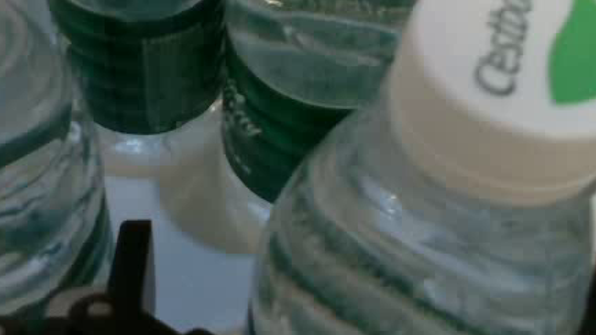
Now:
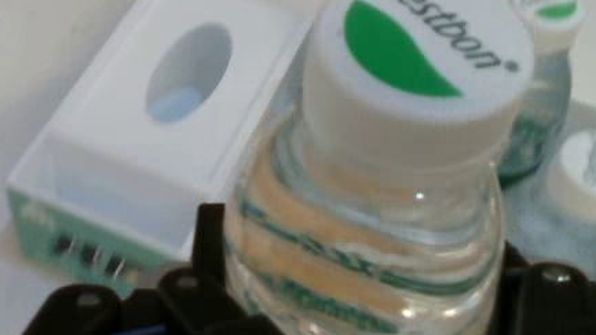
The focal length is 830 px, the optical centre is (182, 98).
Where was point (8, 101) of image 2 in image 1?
out of view
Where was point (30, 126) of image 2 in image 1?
out of view
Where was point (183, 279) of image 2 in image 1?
on the gripper
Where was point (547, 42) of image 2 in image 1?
out of view
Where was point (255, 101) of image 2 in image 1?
out of view
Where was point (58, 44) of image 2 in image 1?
out of view
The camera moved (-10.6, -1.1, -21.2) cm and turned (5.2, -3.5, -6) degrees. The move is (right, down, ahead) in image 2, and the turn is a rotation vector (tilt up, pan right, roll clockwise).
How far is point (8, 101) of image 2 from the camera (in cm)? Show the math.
Same point in image 1: out of view, so can't triangulate
Depth ≈ 58.6 cm
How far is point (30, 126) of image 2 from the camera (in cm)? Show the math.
Same point in image 1: out of view, so can't triangulate
Depth ≈ 57.2 cm
